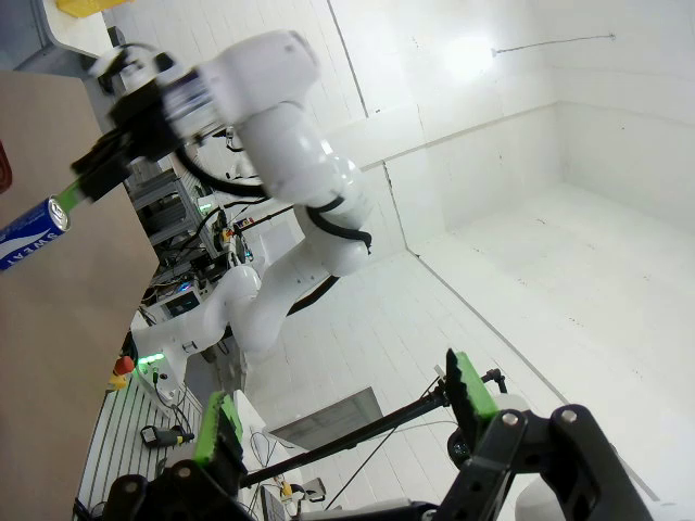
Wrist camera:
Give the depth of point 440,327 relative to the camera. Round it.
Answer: 11 ft.
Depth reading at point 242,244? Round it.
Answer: 10 ft.
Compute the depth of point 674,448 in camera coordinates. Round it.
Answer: 5 ft.
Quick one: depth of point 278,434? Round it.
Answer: 4 ft.
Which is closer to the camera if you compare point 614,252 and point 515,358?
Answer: Point 515,358.
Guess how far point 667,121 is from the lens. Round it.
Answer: 8 ft.
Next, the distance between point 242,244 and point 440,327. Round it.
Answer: 6 ft.
